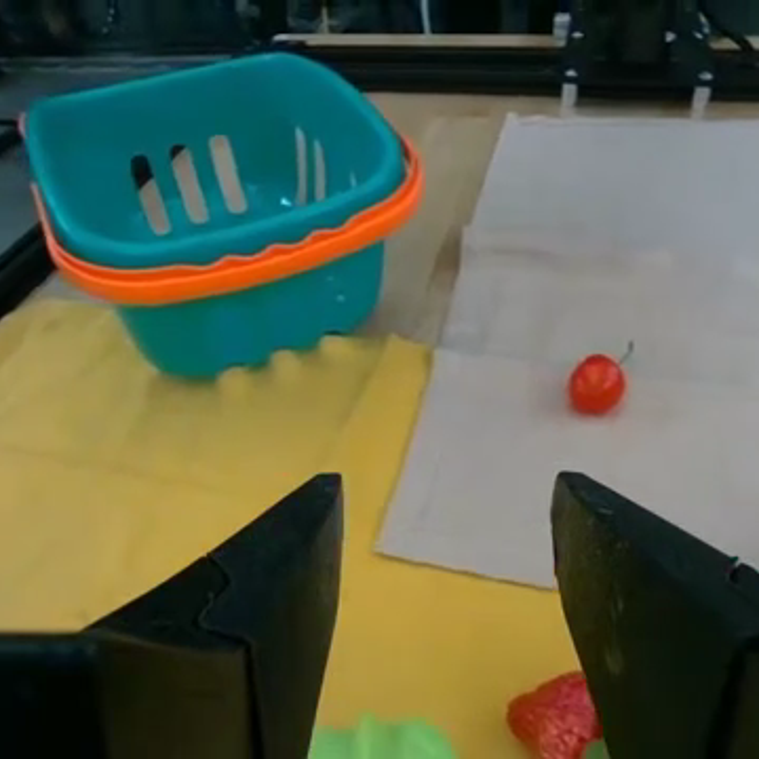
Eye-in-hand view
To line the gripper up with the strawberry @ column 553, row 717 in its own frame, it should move 1.4 in to the right and 3.8 in down.
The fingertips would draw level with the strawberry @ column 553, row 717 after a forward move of 2.0 in.
